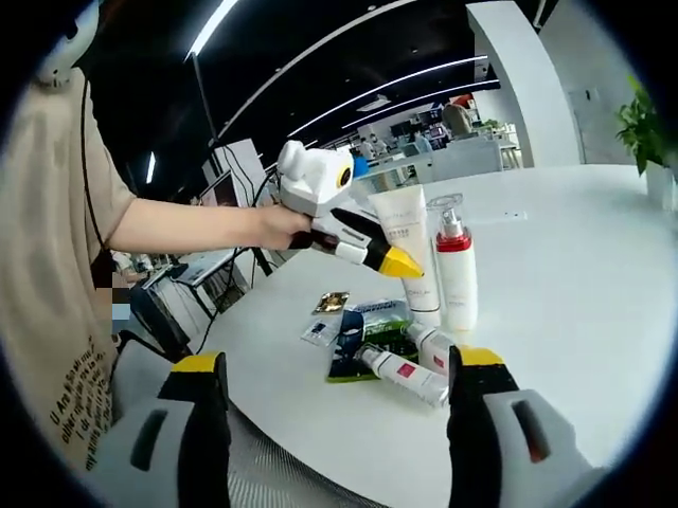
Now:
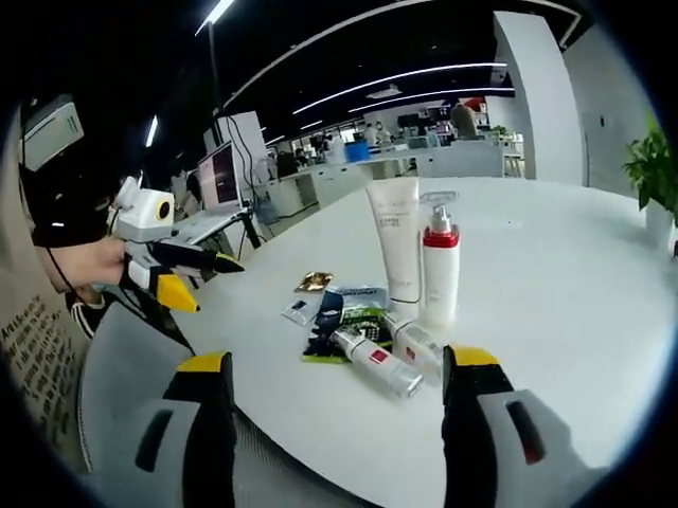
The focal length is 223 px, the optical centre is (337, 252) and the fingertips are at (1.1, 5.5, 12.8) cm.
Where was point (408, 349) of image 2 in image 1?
[435, 358]
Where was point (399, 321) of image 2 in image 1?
[423, 331]
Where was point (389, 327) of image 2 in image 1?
[413, 339]
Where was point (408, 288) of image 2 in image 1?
[426, 297]
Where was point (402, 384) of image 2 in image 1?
[434, 394]
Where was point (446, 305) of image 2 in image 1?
[467, 308]
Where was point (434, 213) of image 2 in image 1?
[444, 218]
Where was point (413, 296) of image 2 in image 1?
[433, 304]
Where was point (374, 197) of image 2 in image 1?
[380, 210]
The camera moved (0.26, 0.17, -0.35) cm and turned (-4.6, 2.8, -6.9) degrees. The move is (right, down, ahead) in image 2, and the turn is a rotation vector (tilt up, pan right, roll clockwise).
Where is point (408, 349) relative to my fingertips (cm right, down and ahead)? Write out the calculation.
Same point in image 1: (435, 358)
Lens distortion: too large to triangulate
Estimated depth ≈ 22.2 cm
Right of the camera ≈ 7.9 cm
Down from the camera ≈ 10.7 cm
Offset = (right, down, depth) − fingertips = (7.9, 10.7, 22.2) − (1.1, 5.5, 12.8) = (6.8, 5.2, 9.4) cm
Is that point where the fingertips would close? no
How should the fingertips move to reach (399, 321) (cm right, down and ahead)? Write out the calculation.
Same point in image 1: (423, 331)
Lens distortion: small
Corrected for the turn = (423, 331) rotated by (4.6, -2.8, 6.9) degrees = (400, 319)
Parallax in y = 319 − 321 = -2 px, too small to triangulate
Estimated depth ≈ 25.3 cm
Right of the camera ≈ 7.5 cm
Down from the camera ≈ 8.2 cm
Offset = (right, down, depth) − fingertips = (7.5, 8.2, 25.3) − (1.1, 5.5, 12.8) = (6.4, 2.7, 12.5) cm
Is that point where the fingertips would close? no
